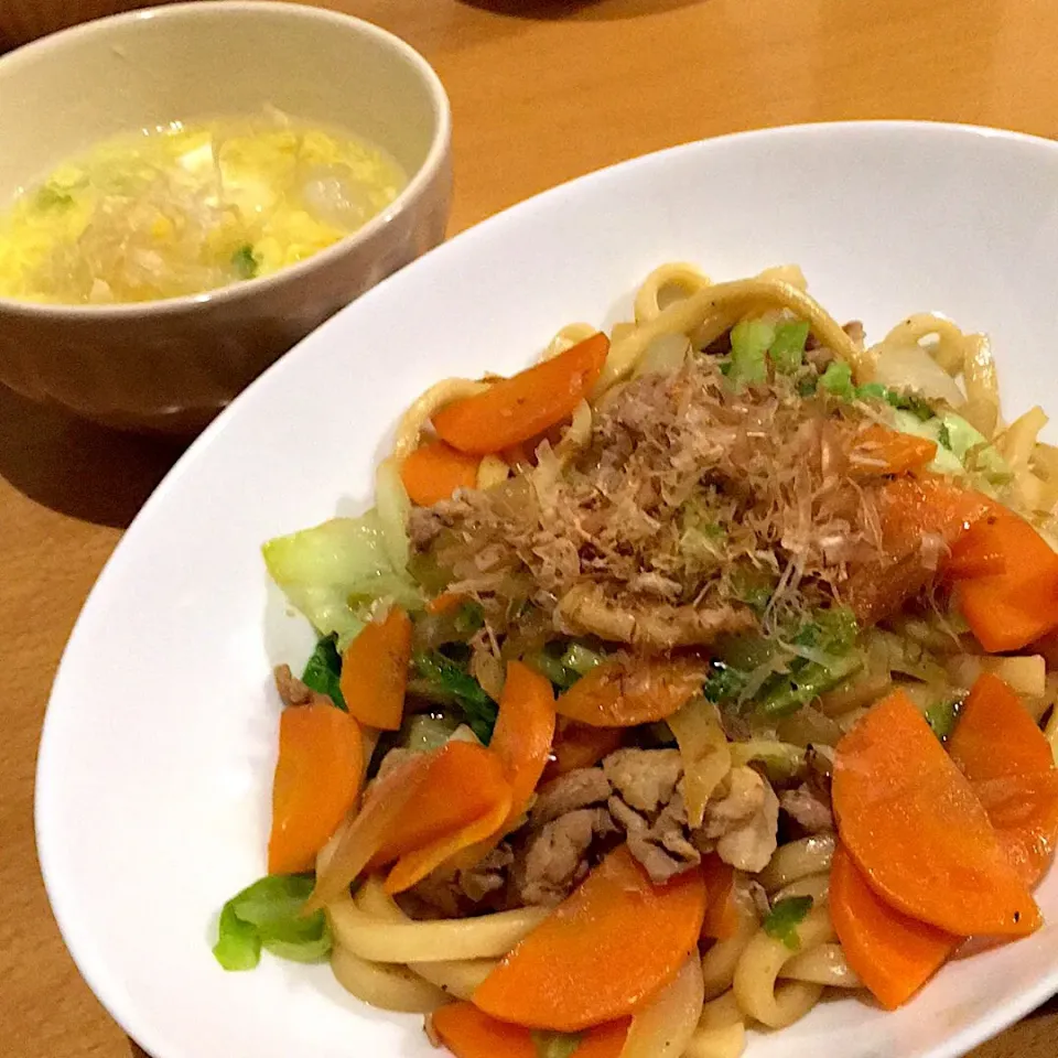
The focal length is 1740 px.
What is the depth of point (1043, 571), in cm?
36.0
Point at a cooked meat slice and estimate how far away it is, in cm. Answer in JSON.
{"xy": [648, 621], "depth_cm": 34.8}
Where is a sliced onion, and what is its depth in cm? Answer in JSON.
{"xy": [917, 375], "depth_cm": 42.4}
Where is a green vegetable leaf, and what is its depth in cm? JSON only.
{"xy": [338, 574], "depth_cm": 39.5}
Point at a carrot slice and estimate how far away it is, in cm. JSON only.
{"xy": [922, 828], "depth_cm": 33.5}
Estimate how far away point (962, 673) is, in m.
0.37
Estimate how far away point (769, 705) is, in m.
0.35
